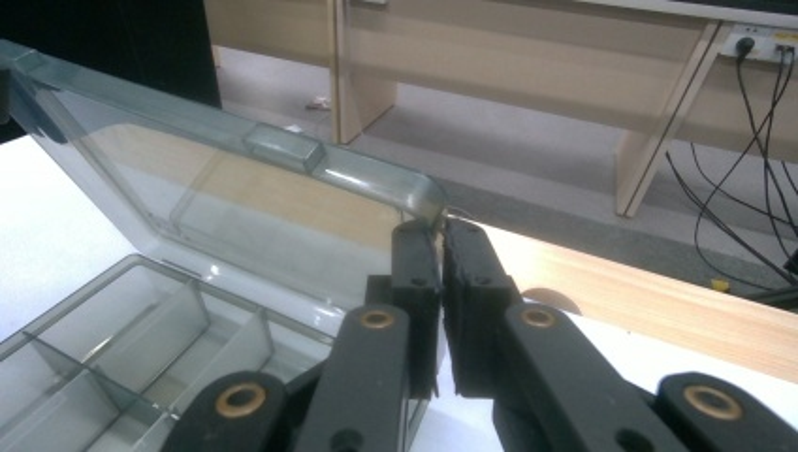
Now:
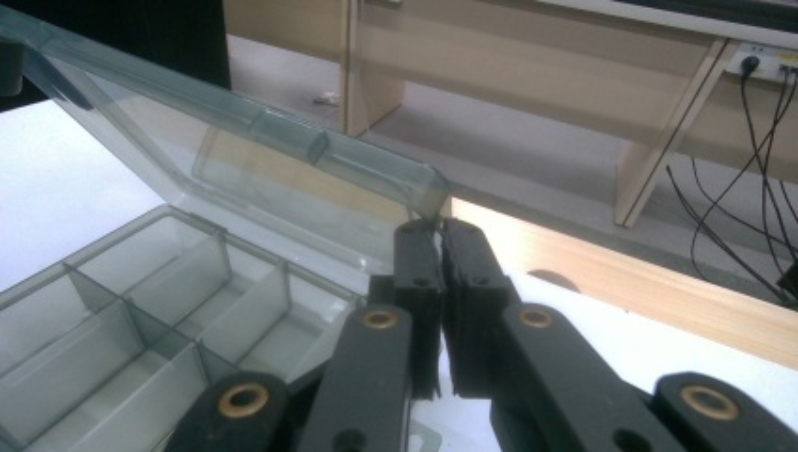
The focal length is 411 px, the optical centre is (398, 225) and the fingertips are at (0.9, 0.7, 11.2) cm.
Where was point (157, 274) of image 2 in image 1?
[127, 333]
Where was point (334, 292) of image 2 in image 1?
[317, 339]
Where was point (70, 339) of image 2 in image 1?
[34, 419]
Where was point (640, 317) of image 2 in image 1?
[643, 337]
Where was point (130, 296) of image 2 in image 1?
[97, 364]
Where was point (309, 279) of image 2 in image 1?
[290, 326]
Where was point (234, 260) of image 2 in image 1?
[210, 310]
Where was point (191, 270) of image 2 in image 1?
[163, 325]
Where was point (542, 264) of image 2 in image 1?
[540, 282]
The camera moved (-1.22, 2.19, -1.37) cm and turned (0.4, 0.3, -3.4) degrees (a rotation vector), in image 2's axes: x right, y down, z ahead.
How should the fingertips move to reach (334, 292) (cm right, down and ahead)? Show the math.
Match in image 1: (317, 339)
Lens distortion: small
With the camera's turn undone = (317, 339) rotated by (-0.4, -0.3, 3.4) degrees = (308, 337)
Shift in y = 337 - 292 = 45 px
Pixels from centre = 337 - 225 = 112 px
Depth = (focal length · move down - pixels from centre · move ahead) / shift = (411 · 2.19 - 112 · (-1.37)) / 45 = (900.09 - (-153.44)) / 45 = 1053.53 / 45 = 23.4 cm
Right of the camera = (x - centre x) · depth / focal length = (334 - 398) · 23.4 / 411 = -3.6 cm
Down from the camera = (y - centre y) · depth / focal length = (292 - 225) · 23.4 / 411 = 3.8 cm
From the fingertips = (right, down, depth) - fingertips = (-3.6, 3.8, 23.4) - (0.9, 0.7, 11.2) = (-4.5, 3.1, 12.2) cm
Is that point where the fingertips would close? no
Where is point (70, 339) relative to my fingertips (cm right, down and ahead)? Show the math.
Match in image 1: (34, 419)
Lens distortion: small
With the camera's turn undone = (34, 419) rotated by (-0.4, -0.3, 3.4) degrees = (18, 401)
Shift in y = 401 - 339 = 62 px
Pixels from centre = 401 - 225 = 176 px
Depth = (focal length · move down - pixels from centre · move ahead) / shift = (411 · 2.19 - 176 · (-1.37)) / 62 = (900.09 - (-241.12)) / 62 = 1141.21 / 62 = 18.4 cm
Right of the camera ≈ -14.9 cm
Down from the camera ≈ 5.2 cm
From the fingertips = (right, down, depth) - fingertips = (-14.9, 5.2, 18.4) - (0.9, 0.7, 11.2) = (-15.8, 4.5, 7.2) cm
Is that point where the fingertips would close? no
